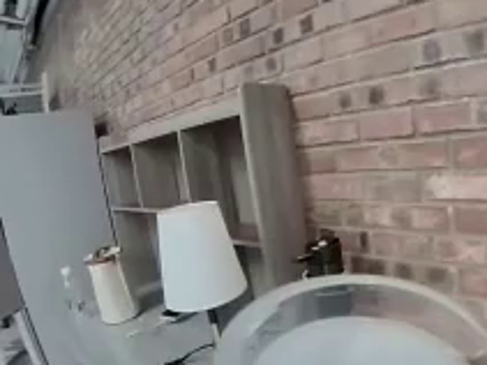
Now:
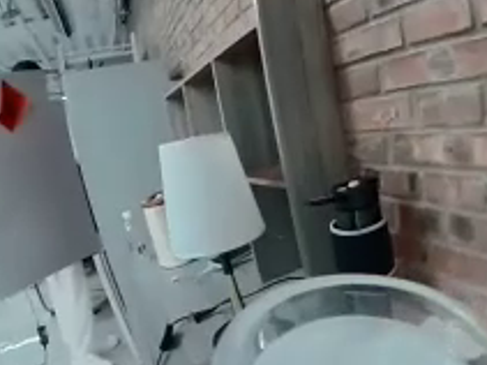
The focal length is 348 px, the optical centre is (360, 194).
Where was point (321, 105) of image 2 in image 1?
[287, 178]
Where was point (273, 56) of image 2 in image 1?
[253, 139]
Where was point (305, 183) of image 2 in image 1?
[276, 243]
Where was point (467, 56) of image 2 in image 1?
[408, 153]
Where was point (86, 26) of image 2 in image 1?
out of view
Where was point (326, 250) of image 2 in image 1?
hidden
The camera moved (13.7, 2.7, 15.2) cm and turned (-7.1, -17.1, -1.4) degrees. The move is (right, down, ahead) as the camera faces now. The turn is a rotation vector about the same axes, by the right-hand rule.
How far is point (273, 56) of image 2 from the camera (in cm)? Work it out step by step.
Same point in image 1: (253, 139)
Lens distortion: too large to triangulate
Depth by eye: about 53.8 cm
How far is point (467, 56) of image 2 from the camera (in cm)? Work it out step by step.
Same point in image 1: (408, 153)
Lens distortion: too large to triangulate
Depth by eye: about 40.7 cm
